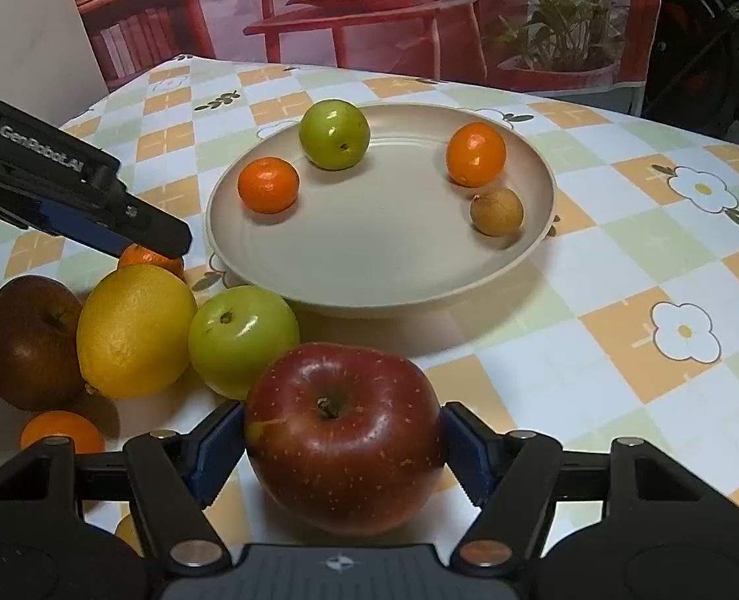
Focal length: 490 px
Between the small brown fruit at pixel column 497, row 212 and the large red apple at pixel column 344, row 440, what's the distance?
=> Around 6.6 inches.
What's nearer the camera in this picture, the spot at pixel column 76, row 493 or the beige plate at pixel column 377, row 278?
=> Going with the spot at pixel column 76, row 493.
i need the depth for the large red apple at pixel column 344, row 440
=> The large red apple at pixel column 344, row 440 sits about 4.5 inches away.
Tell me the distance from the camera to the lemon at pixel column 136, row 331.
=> Its depth is about 7.3 inches.
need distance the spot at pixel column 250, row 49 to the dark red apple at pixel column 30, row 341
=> The distance is about 30.8 inches.
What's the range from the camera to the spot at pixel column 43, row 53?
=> The camera is 34.9 inches from the spot at pixel column 43, row 53.
